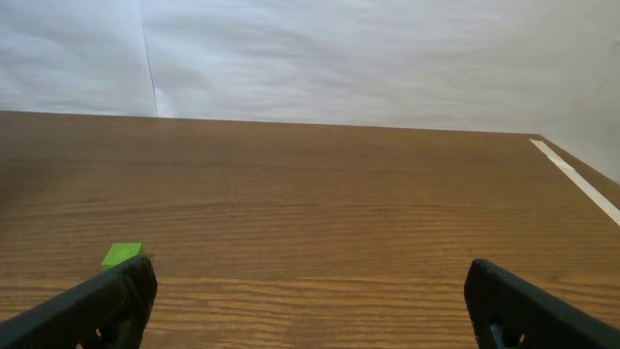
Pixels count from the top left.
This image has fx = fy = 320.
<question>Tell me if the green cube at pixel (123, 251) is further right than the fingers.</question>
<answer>No.</answer>
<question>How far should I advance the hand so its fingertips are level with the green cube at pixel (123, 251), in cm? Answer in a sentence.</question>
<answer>The fingertips would come level with the green cube at pixel (123, 251) after a forward move of 12.4 cm.</answer>
